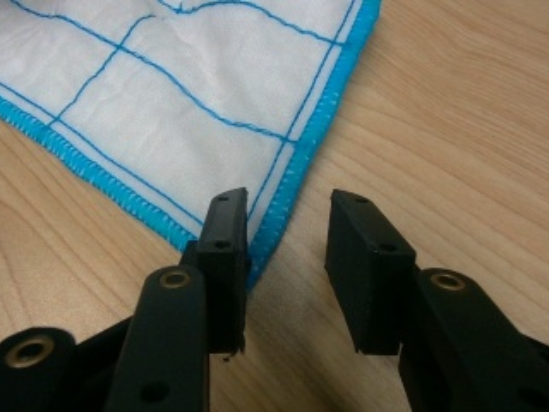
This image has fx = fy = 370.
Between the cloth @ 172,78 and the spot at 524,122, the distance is 13.6 centimeters.
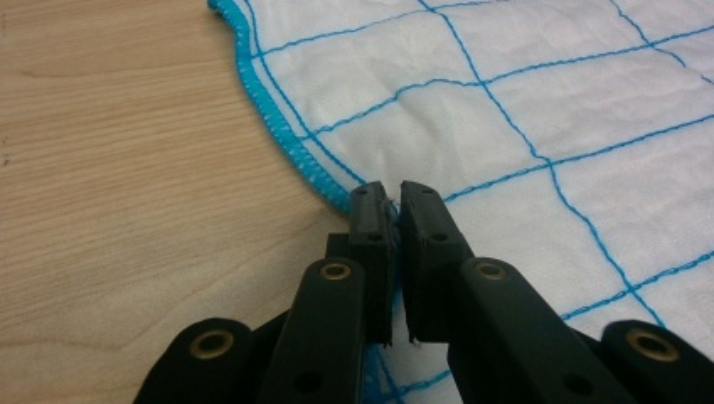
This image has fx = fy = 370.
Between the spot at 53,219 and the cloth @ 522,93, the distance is 17.1 centimeters.
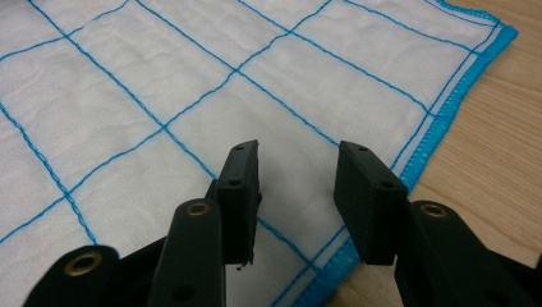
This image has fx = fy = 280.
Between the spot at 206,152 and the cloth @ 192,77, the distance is 4.9 centimeters.
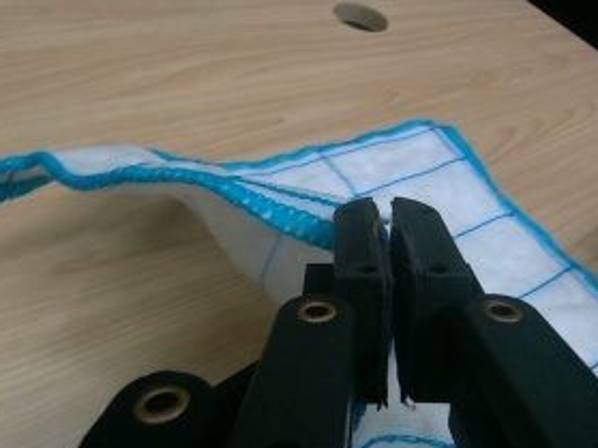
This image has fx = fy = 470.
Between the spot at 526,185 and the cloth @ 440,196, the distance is 7.0 centimeters.
